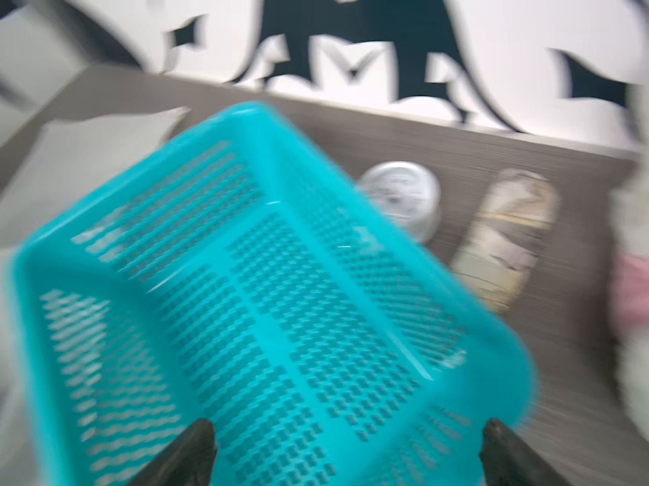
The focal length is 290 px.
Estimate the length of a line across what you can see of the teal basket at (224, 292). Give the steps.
Real span ≈ 34.7 cm
Opposite edges: (19, 314), (491, 314)
Span in the image = 491 - 19 = 472 px
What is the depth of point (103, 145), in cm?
47.3
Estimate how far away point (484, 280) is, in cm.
26.7
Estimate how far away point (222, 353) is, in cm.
30.1
